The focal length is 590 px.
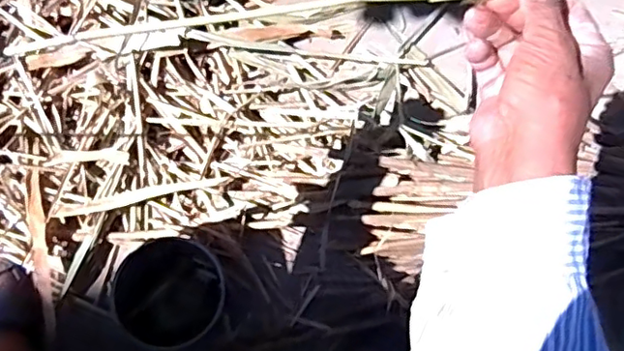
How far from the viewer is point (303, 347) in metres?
0.850

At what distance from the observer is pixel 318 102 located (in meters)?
1.009

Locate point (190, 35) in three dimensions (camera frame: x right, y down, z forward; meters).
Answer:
(-0.208, -0.238, 1.003)

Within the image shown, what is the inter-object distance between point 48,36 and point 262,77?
0.367 m

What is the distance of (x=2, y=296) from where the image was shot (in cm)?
87.1

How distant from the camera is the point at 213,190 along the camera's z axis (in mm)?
928

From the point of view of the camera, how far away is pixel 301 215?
906mm

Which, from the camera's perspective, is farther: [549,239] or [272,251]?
[272,251]

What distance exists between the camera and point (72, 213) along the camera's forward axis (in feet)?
3.010

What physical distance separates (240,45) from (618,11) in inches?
26.69

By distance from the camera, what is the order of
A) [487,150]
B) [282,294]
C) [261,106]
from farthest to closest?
1. [261,106]
2. [282,294]
3. [487,150]

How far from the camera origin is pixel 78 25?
0.982 metres

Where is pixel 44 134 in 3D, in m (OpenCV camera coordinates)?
(-0.441, -0.067, 0.953)

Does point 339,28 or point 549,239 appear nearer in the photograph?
point 549,239

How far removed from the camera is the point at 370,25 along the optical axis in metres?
1.083

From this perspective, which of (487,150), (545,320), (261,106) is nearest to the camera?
(545,320)

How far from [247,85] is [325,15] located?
0.211m

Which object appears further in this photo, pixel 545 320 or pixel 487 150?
pixel 487 150

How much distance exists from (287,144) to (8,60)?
49.3cm

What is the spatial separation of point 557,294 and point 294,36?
2.683 feet

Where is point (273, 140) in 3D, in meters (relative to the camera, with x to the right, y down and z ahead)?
(-0.064, -0.057, 0.973)

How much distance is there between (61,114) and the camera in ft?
3.196

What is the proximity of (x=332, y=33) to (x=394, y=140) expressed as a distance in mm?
292
